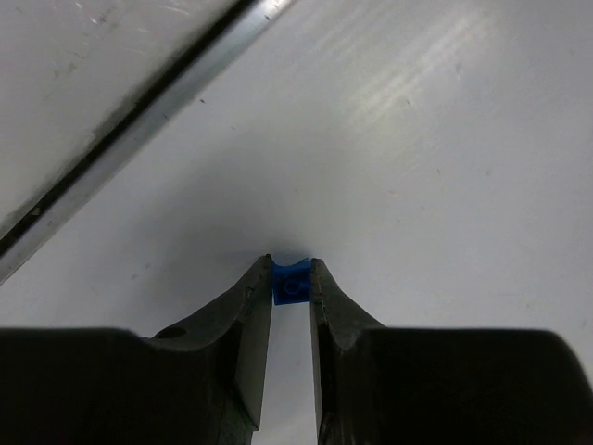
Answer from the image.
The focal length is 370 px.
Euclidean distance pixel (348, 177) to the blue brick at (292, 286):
5.0 cm
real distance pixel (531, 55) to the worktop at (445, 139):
4.2 cm
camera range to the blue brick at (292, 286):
15.0 cm
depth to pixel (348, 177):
14.3 cm
